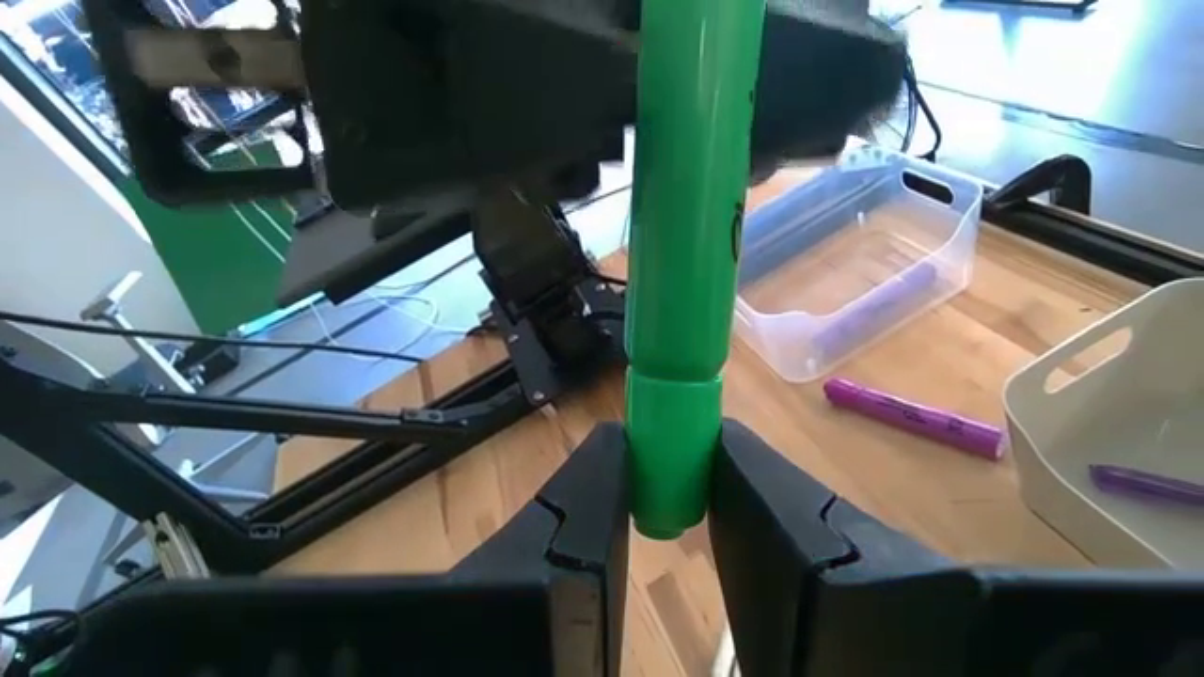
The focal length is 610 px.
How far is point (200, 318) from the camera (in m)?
3.142
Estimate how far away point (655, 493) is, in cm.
9.4
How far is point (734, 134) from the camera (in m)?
0.079
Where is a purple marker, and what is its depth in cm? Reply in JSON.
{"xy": [934, 424], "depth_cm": 39.5}
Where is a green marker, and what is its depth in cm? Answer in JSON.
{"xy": [700, 34], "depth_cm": 7.4}
